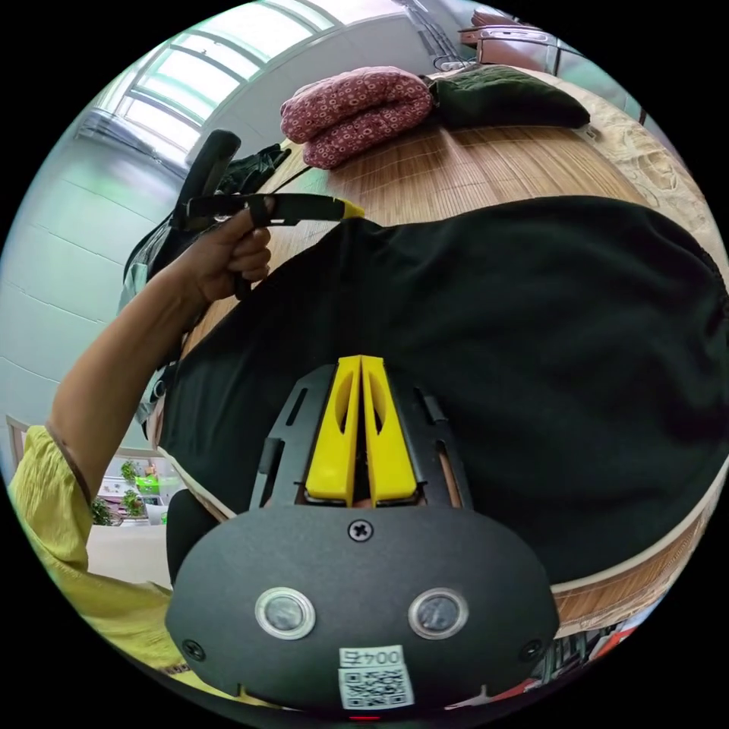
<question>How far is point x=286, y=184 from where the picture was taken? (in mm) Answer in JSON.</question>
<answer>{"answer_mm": 348}</answer>
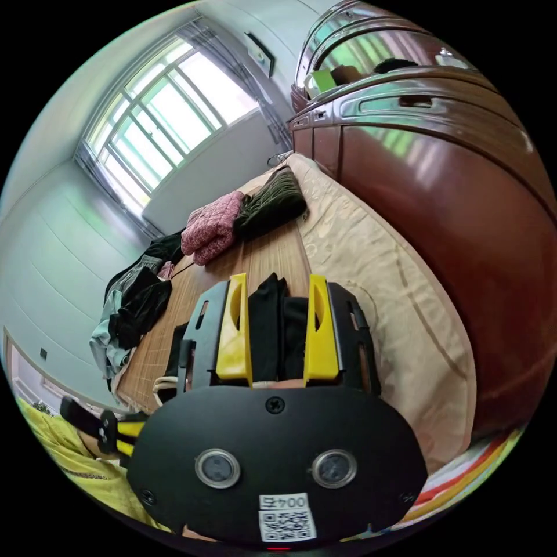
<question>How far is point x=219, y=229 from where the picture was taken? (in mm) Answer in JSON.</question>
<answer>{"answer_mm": 512}</answer>
